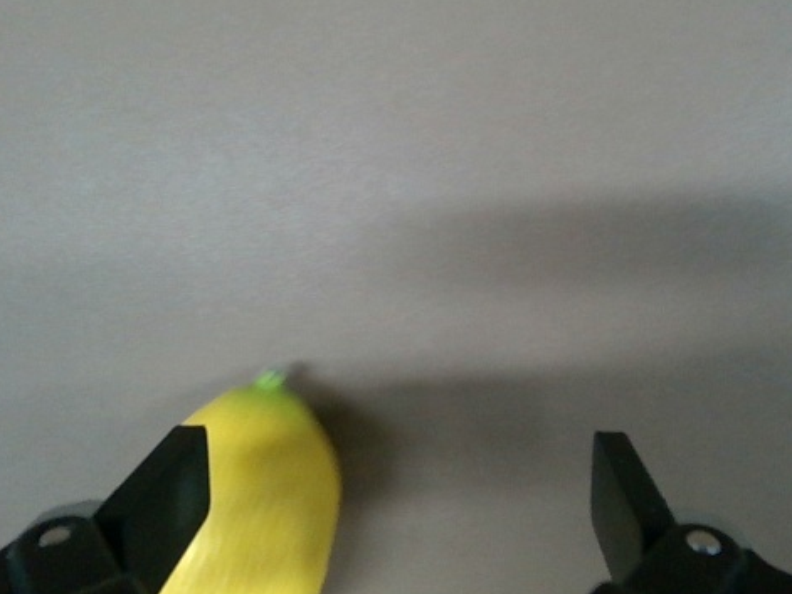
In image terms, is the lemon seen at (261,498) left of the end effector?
Yes
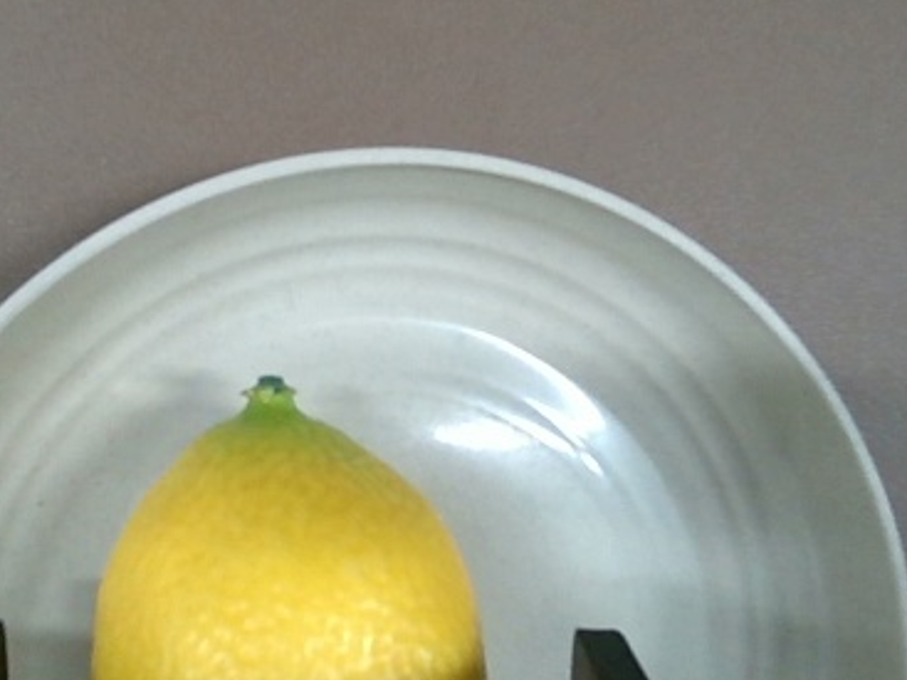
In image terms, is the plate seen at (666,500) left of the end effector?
No
